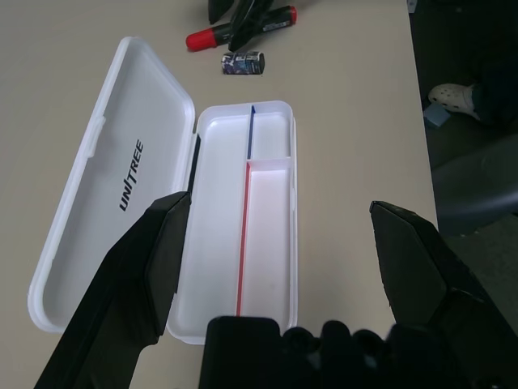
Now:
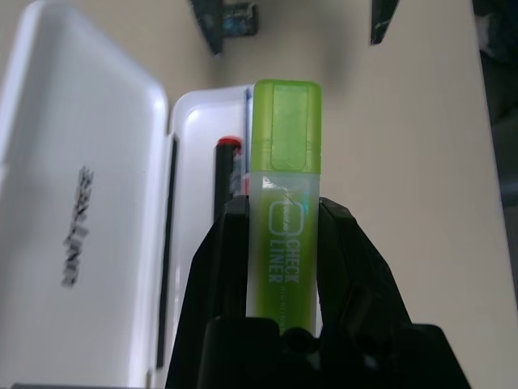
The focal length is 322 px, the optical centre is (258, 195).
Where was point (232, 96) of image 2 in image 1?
[242, 111]
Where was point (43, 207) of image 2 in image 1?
[114, 155]
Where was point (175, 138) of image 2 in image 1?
[198, 136]
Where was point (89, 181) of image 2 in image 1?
[140, 150]
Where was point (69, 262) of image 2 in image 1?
[123, 195]
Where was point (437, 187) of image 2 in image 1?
[385, 174]
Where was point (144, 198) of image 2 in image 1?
[173, 172]
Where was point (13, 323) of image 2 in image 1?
[92, 217]
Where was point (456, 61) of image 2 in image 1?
[402, 94]
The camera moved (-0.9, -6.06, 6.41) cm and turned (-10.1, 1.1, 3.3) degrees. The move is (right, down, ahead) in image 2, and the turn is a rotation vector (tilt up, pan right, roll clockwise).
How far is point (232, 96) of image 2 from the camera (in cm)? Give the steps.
Match in image 1: (242, 111)
Lens distortion: small
Without the rotation = (242, 111) rotated by (10.1, -1.1, -3.3) degrees = (228, 48)
Shift in y = 48 - 96 = -48 px
Pixels from centre = 48 - 195 = -147 px
Depth = (focal length * move down - pixels from centre * move ahead) / shift = (322 * (-6.06) - (-147) * 6.41) / (-48) = (-1951.32 - (-942.27)) / (-48) = -1009.05 / (-48) = 21.0 cm
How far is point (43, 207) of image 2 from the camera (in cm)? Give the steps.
Match in image 1: (114, 155)
Lens distortion: small
Without the rotation = (114, 155) rotated by (10.1, -1.1, -3.3) degrees = (97, 104)
Shift in y = 104 - 207 = -103 px
Pixels from centre = 104 - 195 = -91 px
Depth = (focal length * move down - pixels from centre * move ahead) / shift = (322 * (-6.06) - (-91) * 6.41) / (-103) = (-1951.32 - (-583.31)) / (-103) = -1368.01 / (-103) = 13.3 cm
